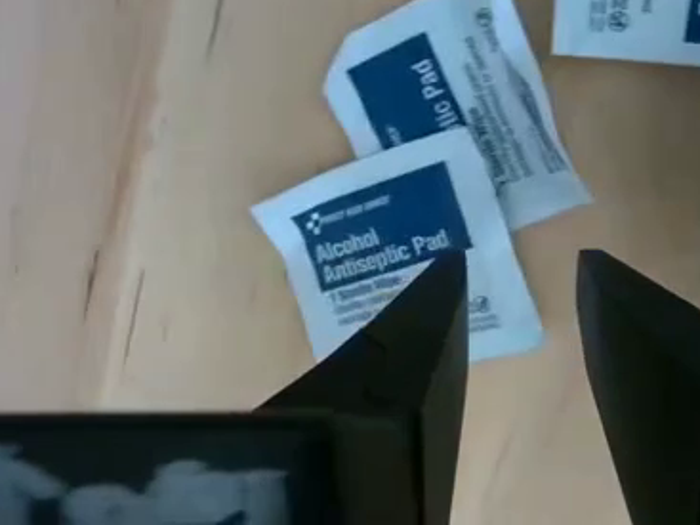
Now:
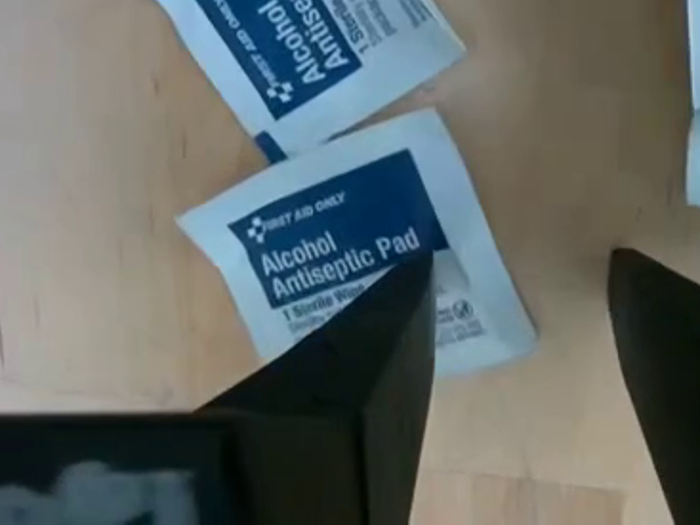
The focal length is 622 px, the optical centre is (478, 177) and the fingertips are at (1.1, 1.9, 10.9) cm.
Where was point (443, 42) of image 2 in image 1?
[571, 189]
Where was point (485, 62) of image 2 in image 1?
[602, 211]
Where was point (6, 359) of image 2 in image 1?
[127, 363]
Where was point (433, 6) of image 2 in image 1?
[569, 162]
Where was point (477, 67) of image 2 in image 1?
[594, 214]
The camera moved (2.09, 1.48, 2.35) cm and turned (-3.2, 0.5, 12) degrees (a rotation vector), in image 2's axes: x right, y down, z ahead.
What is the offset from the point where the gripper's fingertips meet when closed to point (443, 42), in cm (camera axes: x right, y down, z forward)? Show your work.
Match in image 1: (571, 189)
Lens distortion: small
Without the rotation = (571, 189) rotated by (3.2, -0.5, -12) degrees = (562, 135)
Parallax in x = 562 - 443 = 119 px
Pixels from centre = 562 - 478 = 84 px
Depth = (focal length * move right - pixels from centre * move ahead) / parallax = (622 * 2.09 - 84 * 2.35) / 119 = (1299.98 - 197.4) / 119 = 1102.58 / 119 = 9.3 cm
Right of the camera = (x - centre x) * depth / focal length = (443 - 478) * 9.3 / 622 = -0.5 cm
Down from the camera = (y - centre y) * depth / focal length = (42 - 177) * 9.3 / 622 = -2.0 cm
From the fingertips = (right, down, depth) - fingertips = (-0.5, -2.0, 9.3) - (1.1, 1.9, 10.9) = (-1.6, -3.9, -1.6) cm
Between the fingers? no
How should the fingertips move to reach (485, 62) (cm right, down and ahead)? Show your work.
Match in image 1: (602, 211)
Lens distortion: small
Without the rotation = (602, 211) rotated by (3.2, -0.5, -12) degrees = (597, 151)
Parallax in x = 597 - 485 = 112 px
Pixels from centre = 597 - 478 = 119 px
Depth = (focal length * move right - pixels from centre * move ahead) / parallax = (622 * 2.09 - 119 * 2.35) / 112 = (1299.98 - 279.65) / 112 = 1020.33 / 112 = 9.1 cm
Right of the camera = (x - centre x) * depth / focal length = (485 - 478) * 9.1 / 622 = 0.1 cm
Down from the camera = (y - centre y) * depth / focal length = (62 - 177) * 9.1 / 622 = -1.7 cm
From the fingertips = (right, down, depth) - fingertips = (0.1, -1.7, 9.1) - (1.1, 1.9, 10.9) = (-1.0, -3.6, -1.8) cm
Between the fingers? no
